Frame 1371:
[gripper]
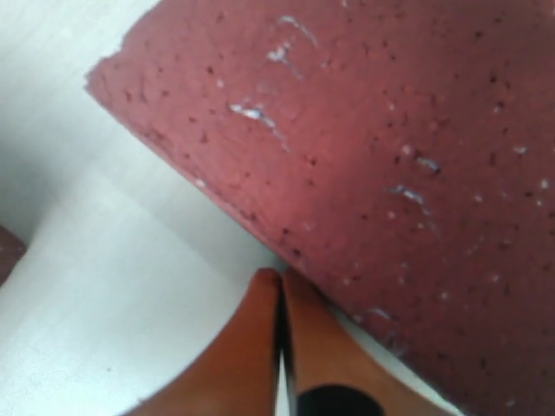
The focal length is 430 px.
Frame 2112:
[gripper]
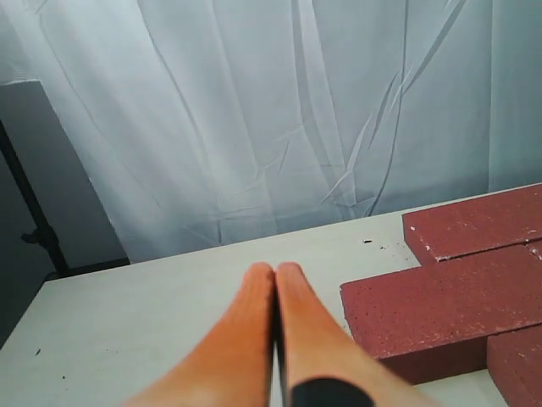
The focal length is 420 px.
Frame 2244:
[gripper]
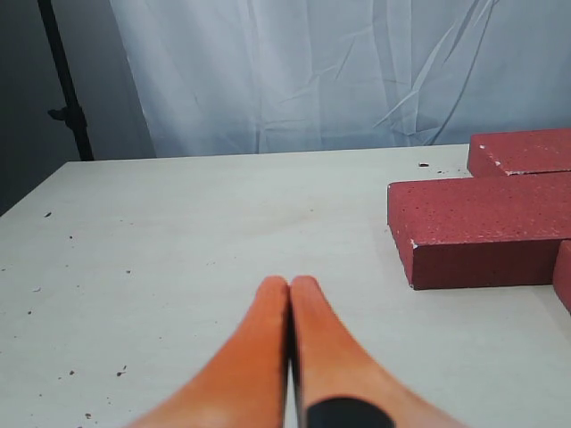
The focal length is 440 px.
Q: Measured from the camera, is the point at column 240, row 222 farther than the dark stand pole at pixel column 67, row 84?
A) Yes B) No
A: B)
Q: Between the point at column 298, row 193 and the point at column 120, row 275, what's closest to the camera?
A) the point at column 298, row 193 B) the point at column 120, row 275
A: B)
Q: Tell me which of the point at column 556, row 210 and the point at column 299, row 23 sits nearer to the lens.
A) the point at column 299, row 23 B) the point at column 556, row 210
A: B)
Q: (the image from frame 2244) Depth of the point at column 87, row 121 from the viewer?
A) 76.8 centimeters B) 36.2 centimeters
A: A)
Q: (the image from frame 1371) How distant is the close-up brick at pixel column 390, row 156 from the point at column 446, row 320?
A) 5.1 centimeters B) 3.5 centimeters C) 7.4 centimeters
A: B)
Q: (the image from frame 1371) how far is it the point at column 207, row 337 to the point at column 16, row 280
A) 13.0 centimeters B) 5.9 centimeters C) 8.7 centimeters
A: B)
